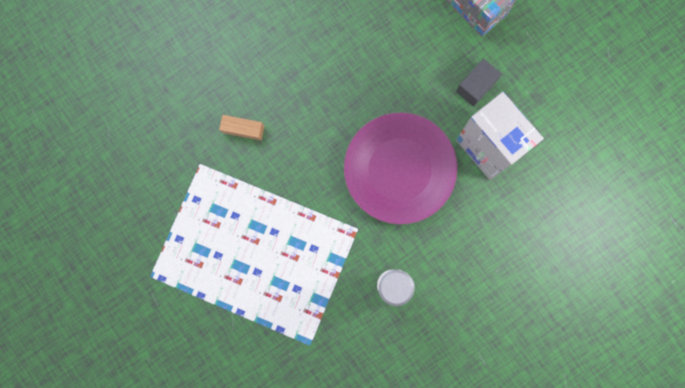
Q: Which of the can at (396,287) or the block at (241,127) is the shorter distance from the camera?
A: The can sits closer.
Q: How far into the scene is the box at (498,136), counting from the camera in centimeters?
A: It's 92.4 cm away.
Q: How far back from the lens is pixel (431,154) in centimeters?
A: Pixel (431,154) sits about 108.8 cm away.
